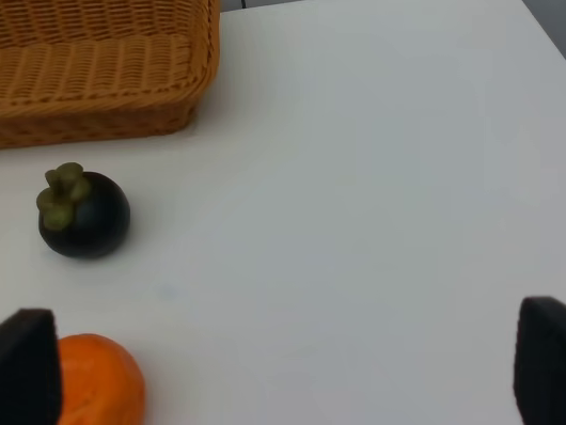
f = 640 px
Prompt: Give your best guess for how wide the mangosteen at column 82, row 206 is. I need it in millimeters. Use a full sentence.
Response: To fit around the mangosteen at column 82, row 206, the fingers should spread 66 mm.

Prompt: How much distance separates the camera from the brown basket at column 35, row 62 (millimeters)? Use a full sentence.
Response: Measured from the camera, the brown basket at column 35, row 62 is 647 mm away.

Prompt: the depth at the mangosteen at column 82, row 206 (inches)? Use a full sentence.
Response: The camera is separated from the mangosteen at column 82, row 206 by 17.5 in.

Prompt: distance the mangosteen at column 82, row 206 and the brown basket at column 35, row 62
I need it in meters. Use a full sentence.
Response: The real-world distance between the mangosteen at column 82, row 206 and the brown basket at column 35, row 62 is approximately 0.264 m.

